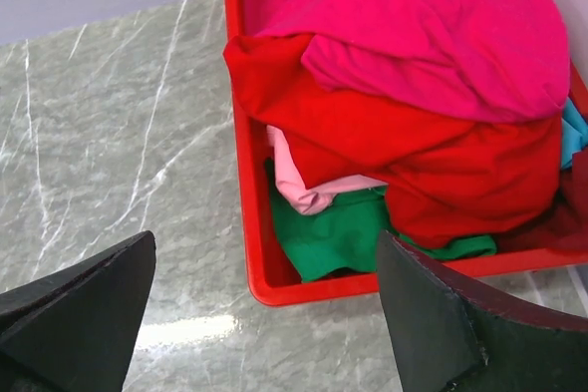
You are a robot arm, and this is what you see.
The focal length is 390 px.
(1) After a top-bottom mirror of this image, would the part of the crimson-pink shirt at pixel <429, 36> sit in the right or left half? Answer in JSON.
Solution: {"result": "right"}
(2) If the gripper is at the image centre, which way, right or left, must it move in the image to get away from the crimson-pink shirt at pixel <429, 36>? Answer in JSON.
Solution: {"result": "left"}
